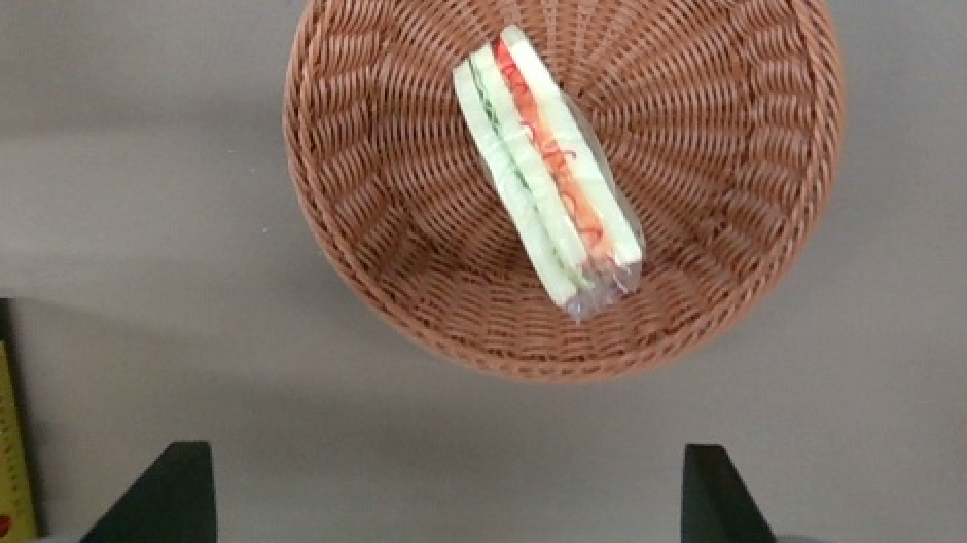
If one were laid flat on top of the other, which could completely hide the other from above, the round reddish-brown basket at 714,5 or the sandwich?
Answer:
The round reddish-brown basket.
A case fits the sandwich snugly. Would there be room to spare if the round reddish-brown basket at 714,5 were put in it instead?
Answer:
No.
